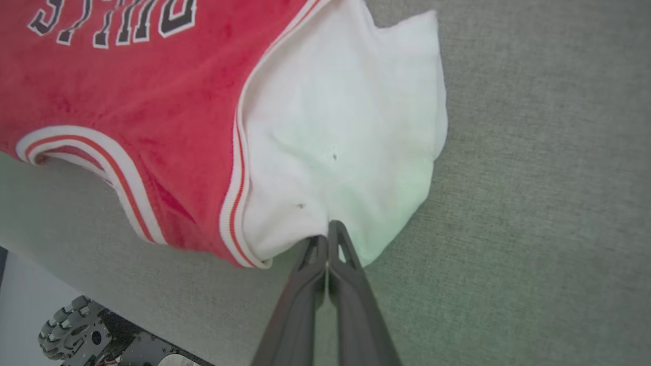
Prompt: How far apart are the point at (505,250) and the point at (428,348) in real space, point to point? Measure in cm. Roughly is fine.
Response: 6 centimeters

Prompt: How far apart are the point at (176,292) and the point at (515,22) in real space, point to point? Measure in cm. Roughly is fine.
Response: 26 centimeters

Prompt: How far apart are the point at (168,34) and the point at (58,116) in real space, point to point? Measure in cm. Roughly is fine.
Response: 9 centimeters

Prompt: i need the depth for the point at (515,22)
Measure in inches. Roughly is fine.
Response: 5 inches

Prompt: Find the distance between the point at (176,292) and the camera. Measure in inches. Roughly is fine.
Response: 7 inches

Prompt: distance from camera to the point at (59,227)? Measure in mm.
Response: 216 millimeters

